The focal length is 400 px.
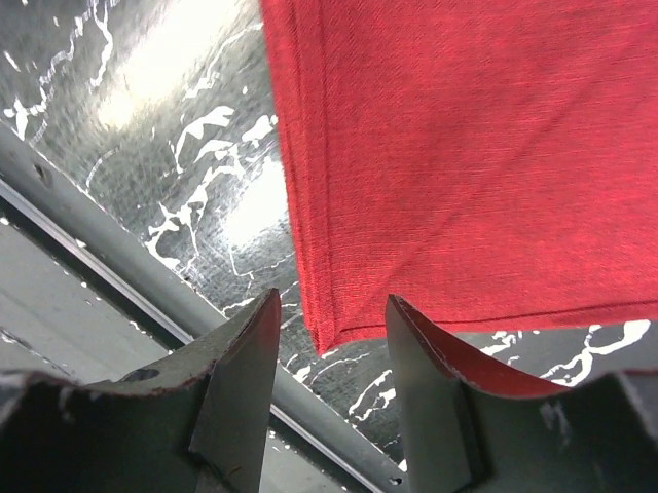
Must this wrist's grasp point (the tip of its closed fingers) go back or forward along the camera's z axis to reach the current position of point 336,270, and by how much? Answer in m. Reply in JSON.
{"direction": "forward", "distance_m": 0.057}

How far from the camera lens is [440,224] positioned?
0.637 ft

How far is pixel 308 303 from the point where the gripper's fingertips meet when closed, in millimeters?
69

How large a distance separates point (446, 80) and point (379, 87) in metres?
0.03

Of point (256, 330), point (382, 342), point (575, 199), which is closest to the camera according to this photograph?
point (256, 330)

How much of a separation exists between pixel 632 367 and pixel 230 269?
237 millimetres

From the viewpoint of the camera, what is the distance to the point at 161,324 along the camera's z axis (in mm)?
236

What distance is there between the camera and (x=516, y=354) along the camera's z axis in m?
0.23

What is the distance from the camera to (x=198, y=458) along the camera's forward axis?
0.07 meters

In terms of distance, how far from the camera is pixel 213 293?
22.1cm

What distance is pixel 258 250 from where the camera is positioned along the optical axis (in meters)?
0.21

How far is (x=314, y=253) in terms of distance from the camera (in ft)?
0.66

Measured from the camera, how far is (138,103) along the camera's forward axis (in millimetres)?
179

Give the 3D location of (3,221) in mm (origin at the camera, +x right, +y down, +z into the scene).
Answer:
(-170, -15, 205)

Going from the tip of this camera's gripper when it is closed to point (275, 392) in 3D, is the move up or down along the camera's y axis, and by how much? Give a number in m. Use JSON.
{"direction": "down", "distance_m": 0.072}

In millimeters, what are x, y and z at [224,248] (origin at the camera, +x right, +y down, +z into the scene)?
(-56, -1, 209)

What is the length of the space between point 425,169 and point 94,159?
157 mm

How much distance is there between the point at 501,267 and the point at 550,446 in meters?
0.18

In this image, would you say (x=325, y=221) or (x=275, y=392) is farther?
(x=275, y=392)

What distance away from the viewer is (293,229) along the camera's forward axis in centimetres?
20.0

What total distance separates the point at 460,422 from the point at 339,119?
13.9cm

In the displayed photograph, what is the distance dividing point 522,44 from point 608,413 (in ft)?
0.54

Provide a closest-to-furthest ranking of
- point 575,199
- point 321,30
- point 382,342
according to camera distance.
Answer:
point 321,30, point 575,199, point 382,342

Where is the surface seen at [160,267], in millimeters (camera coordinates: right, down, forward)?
(-92, 9, 215)

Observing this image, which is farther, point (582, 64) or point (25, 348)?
point (25, 348)

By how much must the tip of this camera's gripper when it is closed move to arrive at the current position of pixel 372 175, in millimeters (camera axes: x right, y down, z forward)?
(20, -54, 34)

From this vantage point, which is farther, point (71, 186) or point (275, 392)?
point (275, 392)
